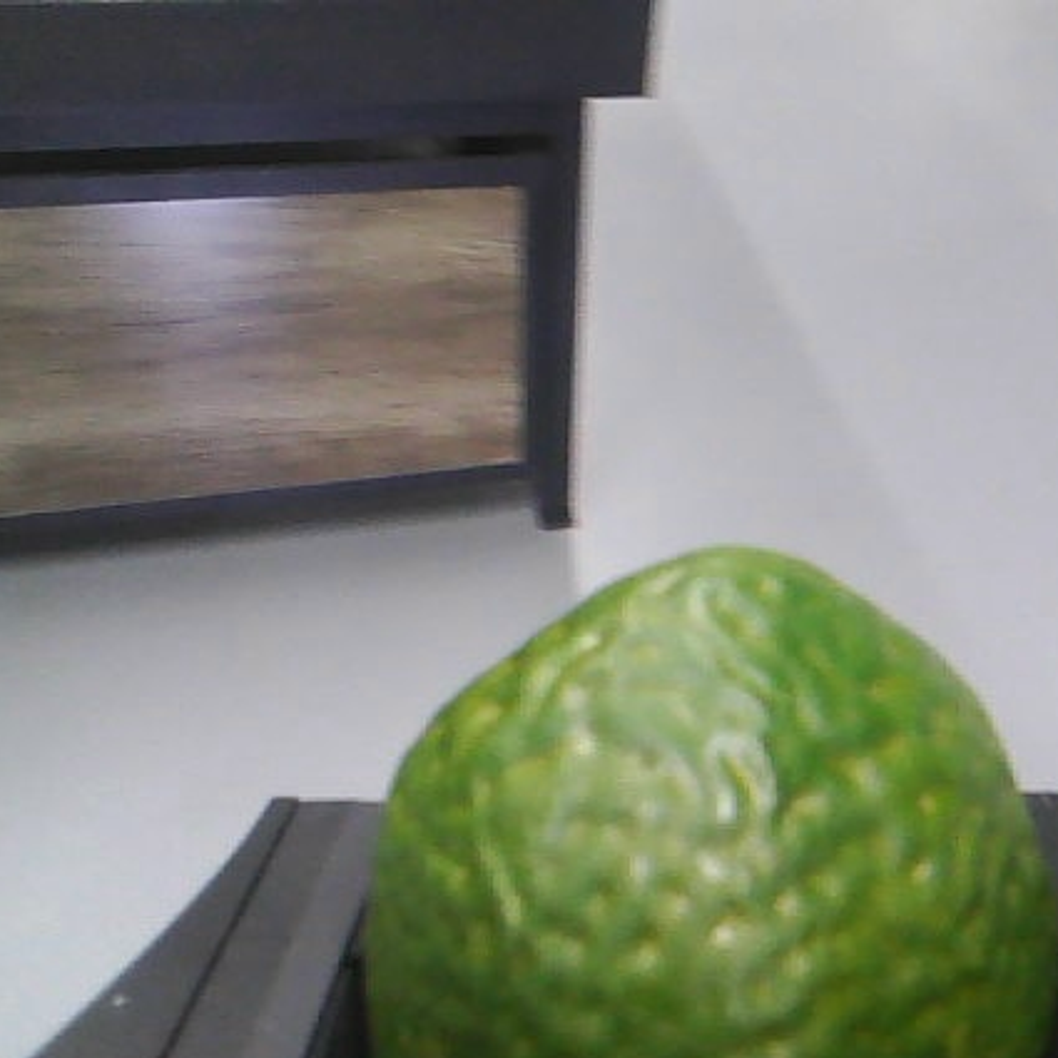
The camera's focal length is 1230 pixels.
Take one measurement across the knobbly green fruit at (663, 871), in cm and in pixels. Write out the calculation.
True size ≈ 5.3 cm
Endpoints: (379, 871), (1044, 871)
Apparent size = 1044 − 379 = 665 px
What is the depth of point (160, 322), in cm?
130.6
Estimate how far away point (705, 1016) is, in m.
0.084
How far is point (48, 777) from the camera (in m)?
1.313
